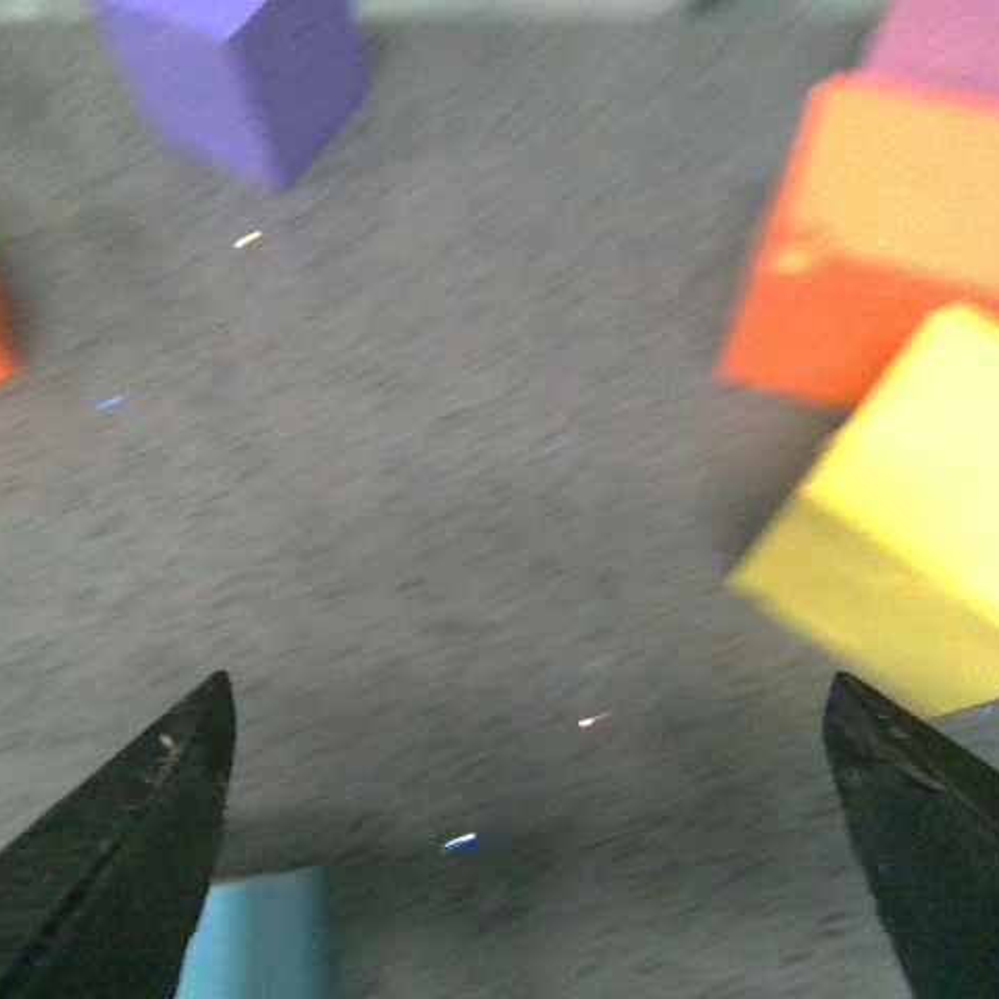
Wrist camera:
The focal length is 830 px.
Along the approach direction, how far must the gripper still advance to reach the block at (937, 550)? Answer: Around 5.7cm to go.
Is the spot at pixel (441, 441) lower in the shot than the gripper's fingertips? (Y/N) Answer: N.
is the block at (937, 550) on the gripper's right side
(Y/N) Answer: Y
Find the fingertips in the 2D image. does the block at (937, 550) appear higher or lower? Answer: In the 2D image, the block at (937, 550) appears higher than the fingertips.
